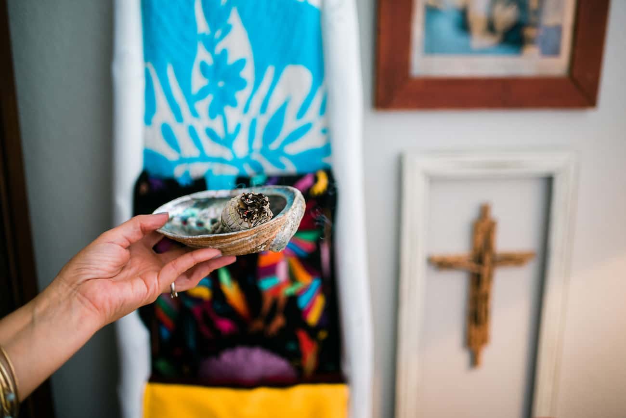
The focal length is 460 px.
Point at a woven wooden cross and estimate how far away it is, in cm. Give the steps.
Position in the image: (480, 276)
Edge pixels: (474, 367), (486, 204)
Apparent size = √((486 - 474)² + (367 - 204)²) = 163 px
Physical size ≈ 30.0 cm
Depth = focal length × physical size / apparent size = 460 × 30.0 / 163 = 84.7 cm
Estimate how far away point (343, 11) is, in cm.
65.9
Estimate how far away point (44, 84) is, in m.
0.74
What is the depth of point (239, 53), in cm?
68.4
